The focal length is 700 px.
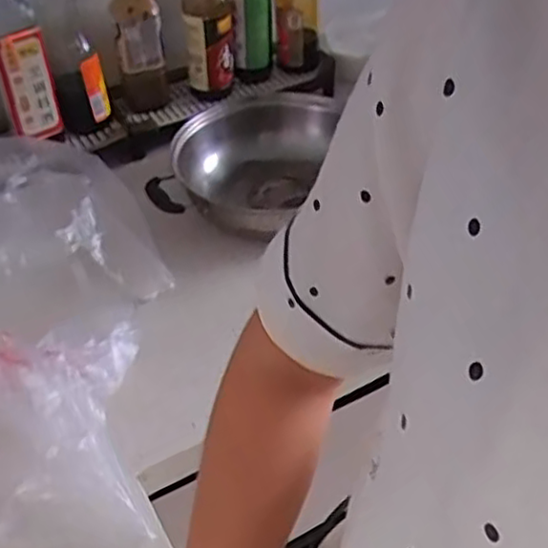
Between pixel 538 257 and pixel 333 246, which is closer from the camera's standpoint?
pixel 538 257

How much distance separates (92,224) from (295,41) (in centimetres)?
45.6

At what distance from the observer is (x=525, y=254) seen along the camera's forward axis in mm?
212

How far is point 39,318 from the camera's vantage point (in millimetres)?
676

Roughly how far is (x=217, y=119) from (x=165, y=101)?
0.133 meters

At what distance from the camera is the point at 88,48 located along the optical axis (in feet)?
2.833

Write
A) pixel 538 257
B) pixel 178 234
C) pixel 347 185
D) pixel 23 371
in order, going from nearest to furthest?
1. pixel 538 257
2. pixel 347 185
3. pixel 23 371
4. pixel 178 234

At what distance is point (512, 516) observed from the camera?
0.674 ft

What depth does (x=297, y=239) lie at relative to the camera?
362 millimetres

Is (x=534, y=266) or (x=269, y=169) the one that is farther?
(x=269, y=169)

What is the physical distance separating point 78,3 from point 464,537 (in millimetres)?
802

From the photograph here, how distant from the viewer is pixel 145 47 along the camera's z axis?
0.887 meters

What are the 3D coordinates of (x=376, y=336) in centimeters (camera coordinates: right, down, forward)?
(5.1, 3.1, 35.1)

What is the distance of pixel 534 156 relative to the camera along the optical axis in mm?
213

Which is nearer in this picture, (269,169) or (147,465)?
(147,465)

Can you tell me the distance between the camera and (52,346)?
67.8 cm

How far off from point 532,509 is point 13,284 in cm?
57.2

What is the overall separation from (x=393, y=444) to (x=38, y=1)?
727 mm

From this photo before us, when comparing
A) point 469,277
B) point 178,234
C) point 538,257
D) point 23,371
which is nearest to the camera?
point 538,257

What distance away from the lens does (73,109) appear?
0.946 metres

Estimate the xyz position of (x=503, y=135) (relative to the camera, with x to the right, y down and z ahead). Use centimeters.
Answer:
(7.2, -4.3, 21.9)

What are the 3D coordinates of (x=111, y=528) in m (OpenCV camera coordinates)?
(-0.134, 0.210, 0.580)

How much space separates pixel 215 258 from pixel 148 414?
22.3 cm
